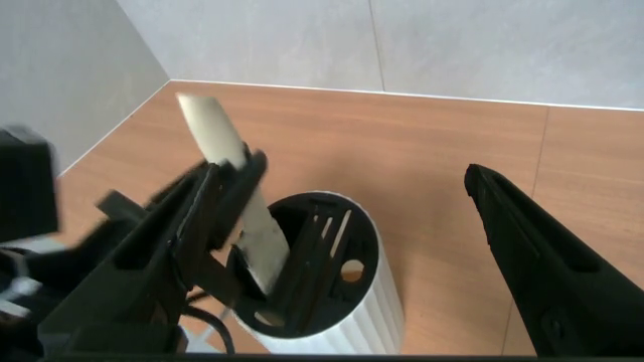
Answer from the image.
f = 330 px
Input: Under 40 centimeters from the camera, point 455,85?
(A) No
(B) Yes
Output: A
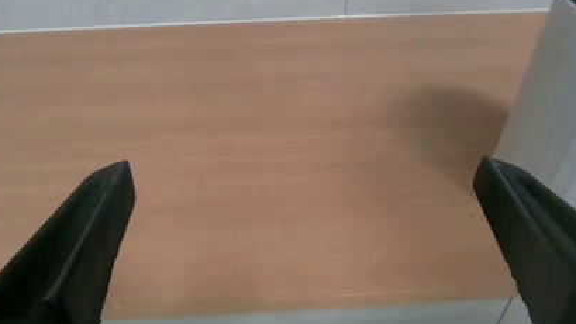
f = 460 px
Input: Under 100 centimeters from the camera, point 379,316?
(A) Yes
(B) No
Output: A
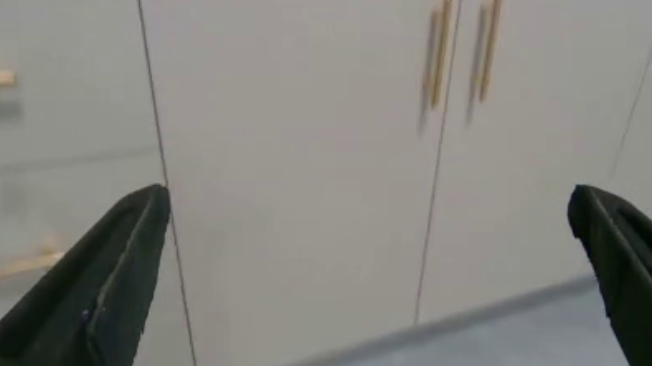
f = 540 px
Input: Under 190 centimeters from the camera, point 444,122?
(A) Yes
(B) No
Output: A
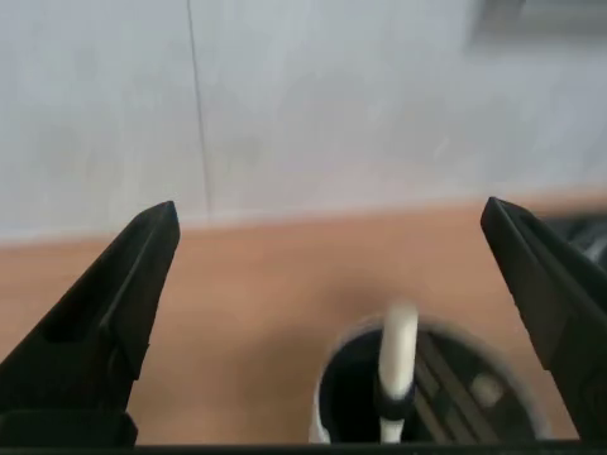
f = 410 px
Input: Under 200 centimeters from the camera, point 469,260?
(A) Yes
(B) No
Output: A
